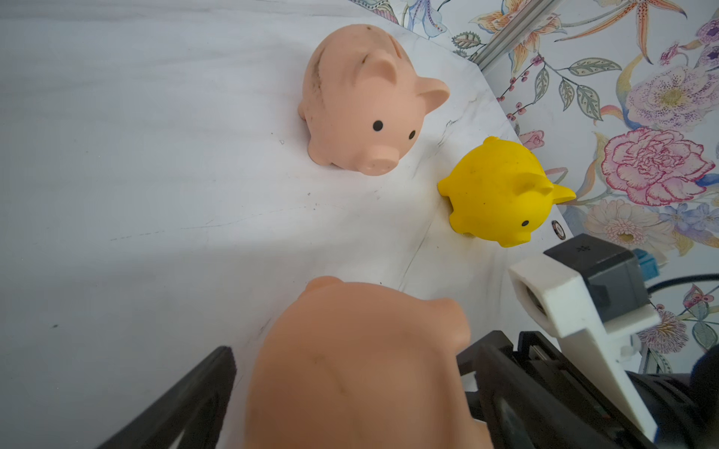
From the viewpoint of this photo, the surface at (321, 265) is 20 centimeters away.
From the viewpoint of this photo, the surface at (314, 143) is 22 centimeters away.
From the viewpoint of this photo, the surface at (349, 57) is 18 centimeters away.
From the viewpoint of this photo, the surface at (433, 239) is 29 centimeters away.
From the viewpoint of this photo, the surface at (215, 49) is 23 centimeters away.
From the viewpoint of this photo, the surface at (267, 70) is 25 centimeters away.
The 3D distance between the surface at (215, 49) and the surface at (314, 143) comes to 12 centimeters.
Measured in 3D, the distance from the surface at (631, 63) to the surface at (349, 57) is 68 centimeters.
